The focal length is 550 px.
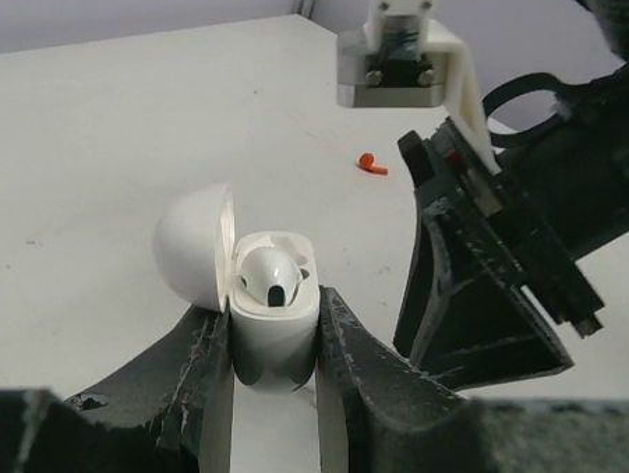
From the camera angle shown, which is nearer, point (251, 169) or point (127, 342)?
point (127, 342)

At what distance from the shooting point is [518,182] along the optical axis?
8.05 inches

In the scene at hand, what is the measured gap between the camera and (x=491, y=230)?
210mm

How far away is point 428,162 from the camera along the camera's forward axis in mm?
250

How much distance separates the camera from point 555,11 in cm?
71.4

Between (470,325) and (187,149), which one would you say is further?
(187,149)

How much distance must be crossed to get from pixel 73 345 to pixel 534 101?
26.26 inches

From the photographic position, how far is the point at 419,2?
0.184 m

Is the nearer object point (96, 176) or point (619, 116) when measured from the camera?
point (619, 116)

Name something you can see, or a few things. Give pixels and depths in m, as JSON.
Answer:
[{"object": "single open charging case", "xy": [274, 360], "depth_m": 0.120}]

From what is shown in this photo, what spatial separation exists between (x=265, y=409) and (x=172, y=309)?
0.095 meters

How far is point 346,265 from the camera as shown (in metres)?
0.450

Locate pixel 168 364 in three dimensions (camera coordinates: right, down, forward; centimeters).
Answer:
(-2.4, 2.1, 8.9)

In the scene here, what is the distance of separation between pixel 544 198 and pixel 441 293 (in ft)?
0.182

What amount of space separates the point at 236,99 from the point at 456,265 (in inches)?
18.04

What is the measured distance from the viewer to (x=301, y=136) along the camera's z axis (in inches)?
23.42

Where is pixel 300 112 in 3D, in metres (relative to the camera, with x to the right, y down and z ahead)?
(-0.017, -0.145, 0.638)

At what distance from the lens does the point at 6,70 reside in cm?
54.5
